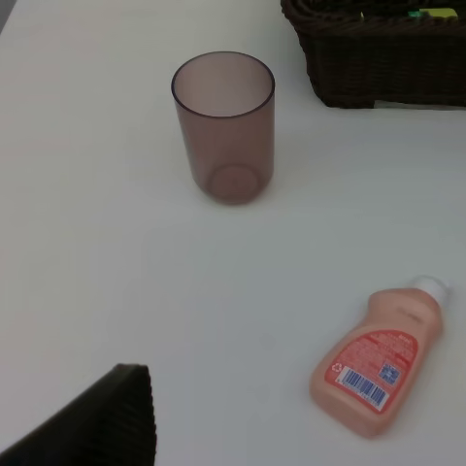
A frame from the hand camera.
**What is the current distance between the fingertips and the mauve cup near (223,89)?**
~0.350 m

